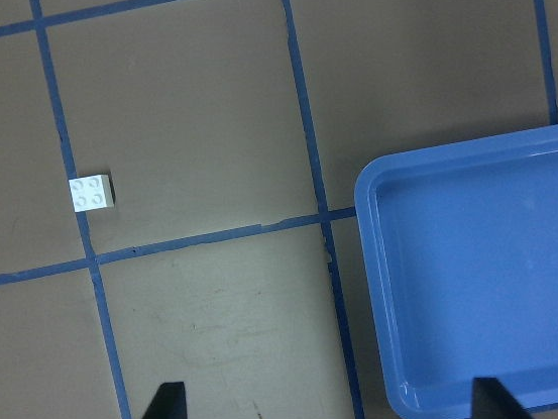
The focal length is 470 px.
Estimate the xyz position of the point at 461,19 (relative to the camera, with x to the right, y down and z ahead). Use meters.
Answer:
(0.177, -0.184, 0.456)

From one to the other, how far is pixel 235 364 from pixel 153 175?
0.695 ft

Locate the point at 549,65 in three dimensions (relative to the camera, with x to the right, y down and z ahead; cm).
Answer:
(26.4, -14.1, 45.4)

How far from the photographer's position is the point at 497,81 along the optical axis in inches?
17.99

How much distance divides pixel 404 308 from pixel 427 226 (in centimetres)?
8.6

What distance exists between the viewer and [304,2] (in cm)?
46.0

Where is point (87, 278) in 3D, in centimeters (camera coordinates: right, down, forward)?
(-19.6, 7.1, 48.3)

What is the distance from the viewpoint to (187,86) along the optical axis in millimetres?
468

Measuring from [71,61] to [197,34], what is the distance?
12.7cm

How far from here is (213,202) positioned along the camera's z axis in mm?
474

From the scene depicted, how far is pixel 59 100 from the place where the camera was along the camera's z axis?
47.2 cm

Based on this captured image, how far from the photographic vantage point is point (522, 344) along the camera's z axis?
46.9 cm

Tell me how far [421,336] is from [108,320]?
322 mm

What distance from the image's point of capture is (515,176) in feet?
1.506

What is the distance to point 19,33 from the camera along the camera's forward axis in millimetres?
470

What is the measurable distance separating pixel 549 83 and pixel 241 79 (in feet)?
0.990

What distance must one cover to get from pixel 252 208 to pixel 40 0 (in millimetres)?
290

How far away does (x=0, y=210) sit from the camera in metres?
0.481
